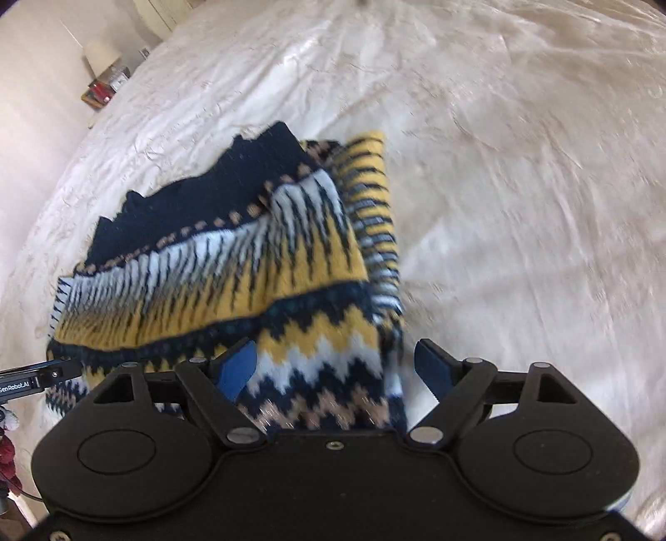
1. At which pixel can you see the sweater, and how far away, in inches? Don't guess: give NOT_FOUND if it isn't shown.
(249, 266), 8.1 inches
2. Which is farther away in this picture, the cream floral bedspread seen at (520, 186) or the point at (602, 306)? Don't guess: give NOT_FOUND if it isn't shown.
cream floral bedspread seen at (520, 186)
